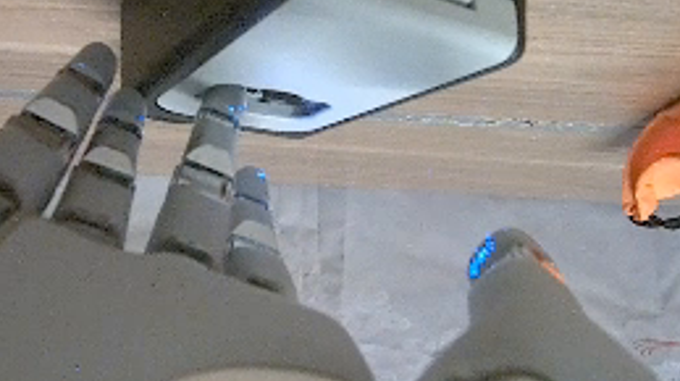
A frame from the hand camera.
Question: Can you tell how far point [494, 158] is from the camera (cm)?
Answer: Estimated at 50.3cm.

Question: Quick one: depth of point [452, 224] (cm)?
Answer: I'd say 65.5cm.

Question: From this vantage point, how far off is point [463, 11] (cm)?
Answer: Close to 14.9cm.

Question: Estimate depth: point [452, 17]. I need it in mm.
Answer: Depth: 147mm.

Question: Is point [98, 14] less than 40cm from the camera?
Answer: Yes

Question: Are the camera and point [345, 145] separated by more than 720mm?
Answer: No

